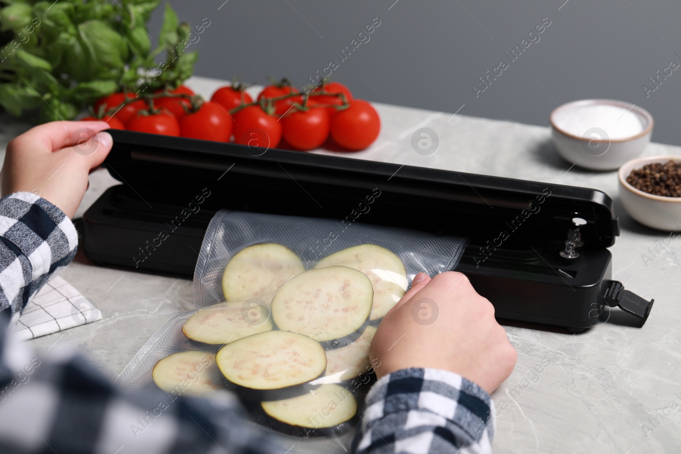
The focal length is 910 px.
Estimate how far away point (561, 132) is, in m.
0.764
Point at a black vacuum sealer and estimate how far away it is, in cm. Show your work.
Position in the image: (406, 199)
Edges: (112, 187), (651, 301)
Apparent span = sqrt((651 - 112)**2 + (301 - 187)**2) = 551 px
Actual span ~ 36.4 cm
Distance = focal length * actual span / apparent span = 910 * 36.4 / 551 = 60.1 cm
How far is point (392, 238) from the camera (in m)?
0.609
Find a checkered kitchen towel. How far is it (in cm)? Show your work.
Position in the image: (55, 310)
Edges: (14, 324), (90, 301)
Apparent span = sqrt((90 - 14)**2 + (324 - 301)**2) = 79 px
Actual span ~ 5.3 cm
Distance = focal length * actual span / apparent span = 910 * 5.3 / 79 = 61.1 cm
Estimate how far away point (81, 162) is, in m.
0.611
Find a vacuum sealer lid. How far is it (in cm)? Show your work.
Position in the image: (350, 187)
Edges: (109, 158), (616, 220)
Apparent span = sqrt((616 - 109)**2 + (220 - 158)**2) = 511 px
Actual span ~ 33.8 cm
Distance = focal length * actual span / apparent span = 910 * 33.8 / 511 = 60.2 cm
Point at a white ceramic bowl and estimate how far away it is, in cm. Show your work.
Position in the image: (596, 141)
Edges: (551, 135), (650, 140)
Apparent span = sqrt((650 - 551)**2 + (140 - 135)**2) = 99 px
Actual span ~ 8.2 cm
Distance = focal length * actual span / apparent span = 910 * 8.2 / 99 = 75.4 cm
